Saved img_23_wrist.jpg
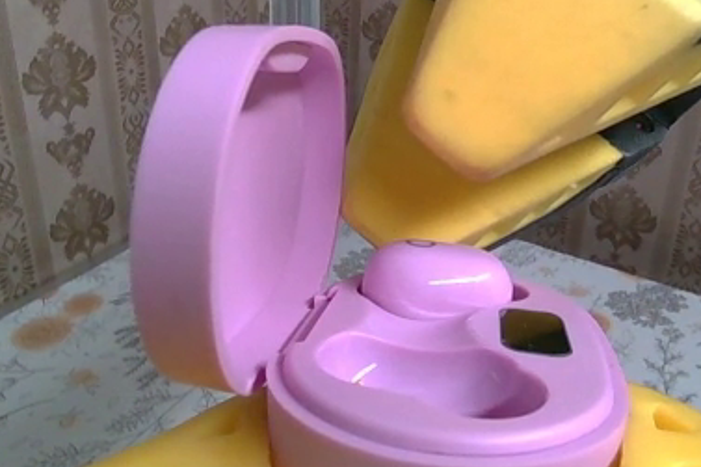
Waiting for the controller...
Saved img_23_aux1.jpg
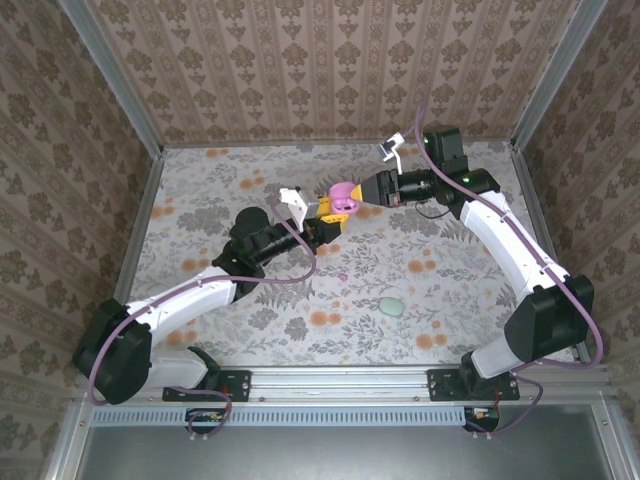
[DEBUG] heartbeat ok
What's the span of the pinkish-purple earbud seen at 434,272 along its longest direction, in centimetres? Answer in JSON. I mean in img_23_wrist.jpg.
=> {"result_cm": 2.0}
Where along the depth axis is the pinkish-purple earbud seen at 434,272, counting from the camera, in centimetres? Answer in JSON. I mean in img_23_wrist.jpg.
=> {"result_cm": 9.6}
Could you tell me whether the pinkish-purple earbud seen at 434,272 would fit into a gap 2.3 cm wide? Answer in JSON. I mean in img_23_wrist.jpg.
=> {"result": true}
